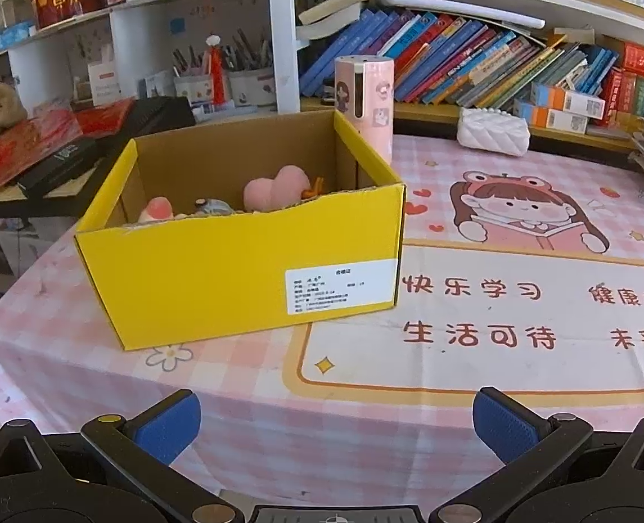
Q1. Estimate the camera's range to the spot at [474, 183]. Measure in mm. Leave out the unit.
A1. 565

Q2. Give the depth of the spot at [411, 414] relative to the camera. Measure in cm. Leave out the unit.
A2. 26.9

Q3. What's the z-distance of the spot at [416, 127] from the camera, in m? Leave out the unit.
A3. 0.749

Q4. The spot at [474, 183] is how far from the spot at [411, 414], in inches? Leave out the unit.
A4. 15.7

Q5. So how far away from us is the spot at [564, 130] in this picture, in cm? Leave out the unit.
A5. 68.4

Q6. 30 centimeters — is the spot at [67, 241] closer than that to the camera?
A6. No.

